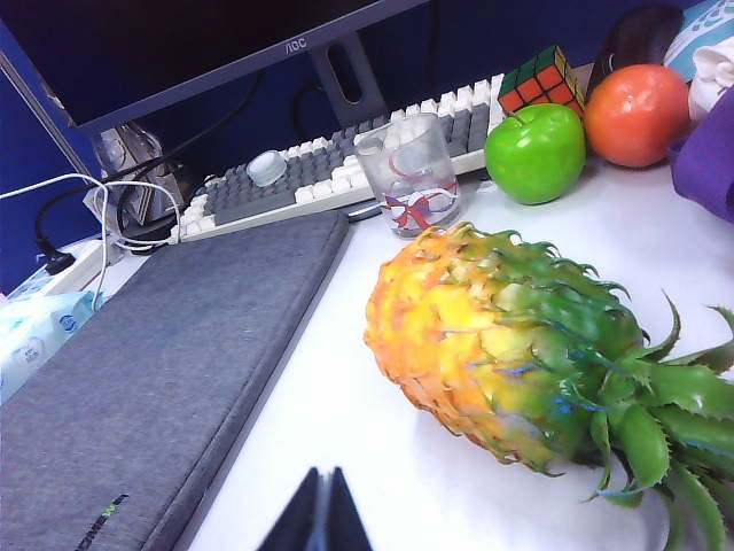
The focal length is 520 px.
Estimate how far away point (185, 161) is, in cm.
73.5
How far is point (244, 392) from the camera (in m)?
0.358
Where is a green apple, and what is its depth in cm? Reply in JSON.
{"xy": [536, 153], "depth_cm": 40.5}
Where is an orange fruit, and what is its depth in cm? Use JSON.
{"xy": [637, 113], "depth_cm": 38.1}
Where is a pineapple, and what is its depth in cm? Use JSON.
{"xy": [493, 346], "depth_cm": 20.5}
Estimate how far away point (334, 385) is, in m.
0.356
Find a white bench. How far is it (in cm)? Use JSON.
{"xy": [345, 460], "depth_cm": 29.9}
